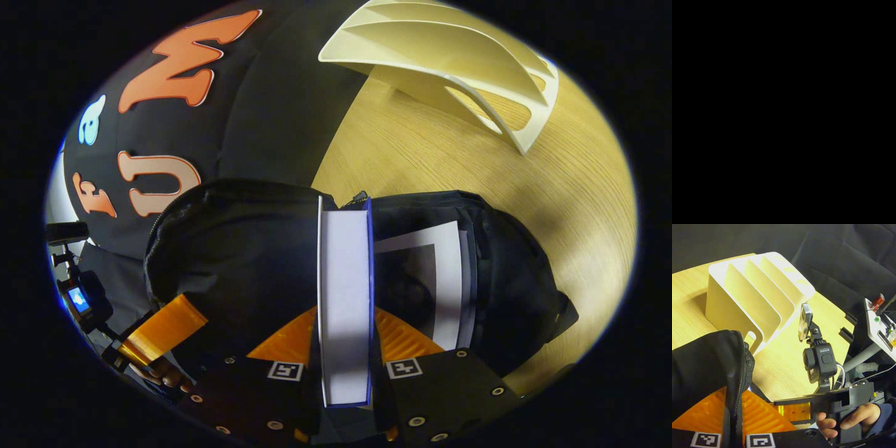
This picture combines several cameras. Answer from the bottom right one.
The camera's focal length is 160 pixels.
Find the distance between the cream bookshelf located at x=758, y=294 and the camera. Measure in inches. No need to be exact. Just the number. 16
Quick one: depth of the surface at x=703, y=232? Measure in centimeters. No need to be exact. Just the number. 43
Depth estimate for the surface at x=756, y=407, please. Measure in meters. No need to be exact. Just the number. 0.11
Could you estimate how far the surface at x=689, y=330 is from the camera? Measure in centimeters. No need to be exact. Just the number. 41
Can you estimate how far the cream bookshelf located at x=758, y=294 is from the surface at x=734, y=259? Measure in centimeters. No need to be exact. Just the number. 15
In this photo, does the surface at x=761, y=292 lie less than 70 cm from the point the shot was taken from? yes
